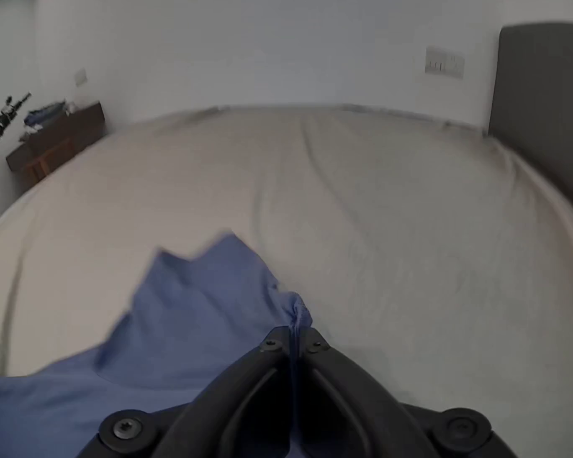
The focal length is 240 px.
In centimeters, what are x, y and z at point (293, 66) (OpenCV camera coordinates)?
(2.5, -68.6, 85.5)

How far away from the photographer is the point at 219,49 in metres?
0.86

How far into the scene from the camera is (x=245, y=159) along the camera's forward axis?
1.604 ft

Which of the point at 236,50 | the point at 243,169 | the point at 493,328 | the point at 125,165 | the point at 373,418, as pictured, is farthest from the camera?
the point at 236,50

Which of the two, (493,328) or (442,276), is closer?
(493,328)

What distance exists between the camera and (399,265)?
0.788ft

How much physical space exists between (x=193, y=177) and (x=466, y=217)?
1.609 feet

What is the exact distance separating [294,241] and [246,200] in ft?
0.40

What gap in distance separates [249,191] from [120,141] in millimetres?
927

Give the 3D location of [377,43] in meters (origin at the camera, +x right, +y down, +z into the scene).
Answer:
(0.351, -0.732, 0.703)

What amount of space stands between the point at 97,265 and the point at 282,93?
96.6 centimetres

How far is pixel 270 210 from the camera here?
338 mm

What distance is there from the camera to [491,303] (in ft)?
0.59

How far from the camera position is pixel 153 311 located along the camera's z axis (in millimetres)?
210

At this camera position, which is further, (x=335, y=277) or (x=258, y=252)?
(x=258, y=252)

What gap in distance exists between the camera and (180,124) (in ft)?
2.83

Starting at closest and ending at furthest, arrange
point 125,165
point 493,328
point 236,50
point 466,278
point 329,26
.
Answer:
1. point 493,328
2. point 466,278
3. point 125,165
4. point 329,26
5. point 236,50

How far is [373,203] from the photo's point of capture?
0.33 m

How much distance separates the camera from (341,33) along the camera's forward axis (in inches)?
28.22

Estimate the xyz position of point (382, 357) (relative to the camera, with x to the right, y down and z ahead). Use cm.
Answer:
(7.9, 10.6, 16.7)

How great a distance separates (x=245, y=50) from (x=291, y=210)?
93.2 centimetres

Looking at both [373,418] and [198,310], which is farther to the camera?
[198,310]

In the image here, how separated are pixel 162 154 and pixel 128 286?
0.48 metres
